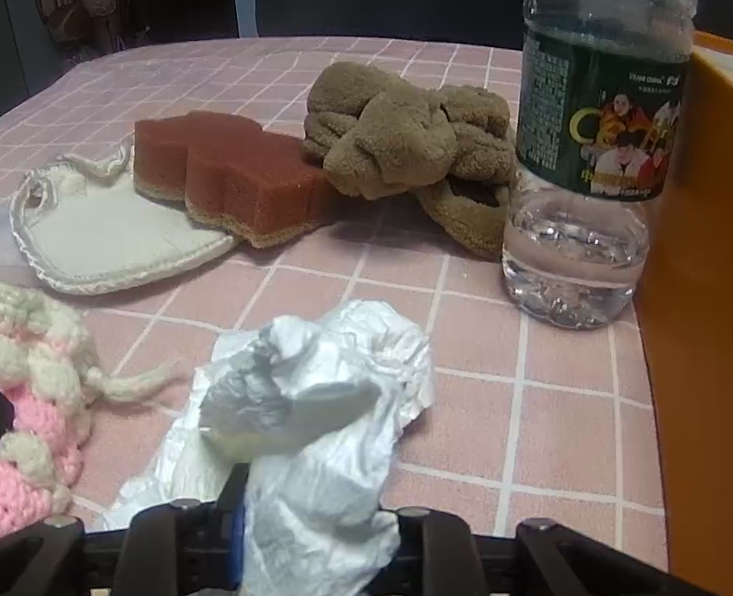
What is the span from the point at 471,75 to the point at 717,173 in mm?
385

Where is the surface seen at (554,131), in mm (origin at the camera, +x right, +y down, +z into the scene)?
(64, -57, 185)

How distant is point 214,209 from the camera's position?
26.6cm

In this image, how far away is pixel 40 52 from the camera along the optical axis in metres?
2.263

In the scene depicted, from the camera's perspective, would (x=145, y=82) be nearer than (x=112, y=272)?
No

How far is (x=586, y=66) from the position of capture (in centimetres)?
16.5

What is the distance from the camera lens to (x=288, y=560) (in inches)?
3.87

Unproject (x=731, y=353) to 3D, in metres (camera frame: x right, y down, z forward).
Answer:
(0.100, 0.012, 0.135)

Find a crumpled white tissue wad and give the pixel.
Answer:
(319, 444)

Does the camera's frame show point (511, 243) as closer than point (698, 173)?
No

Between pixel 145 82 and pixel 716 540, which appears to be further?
pixel 145 82

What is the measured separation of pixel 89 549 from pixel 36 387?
0.094 m

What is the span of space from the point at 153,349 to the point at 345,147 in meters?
0.116

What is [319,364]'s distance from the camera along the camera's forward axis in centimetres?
10.6

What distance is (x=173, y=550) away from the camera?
0.273 feet

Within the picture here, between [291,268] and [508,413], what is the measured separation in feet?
0.396

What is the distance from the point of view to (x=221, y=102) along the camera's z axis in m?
0.463

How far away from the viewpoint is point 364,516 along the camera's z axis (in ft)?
0.318
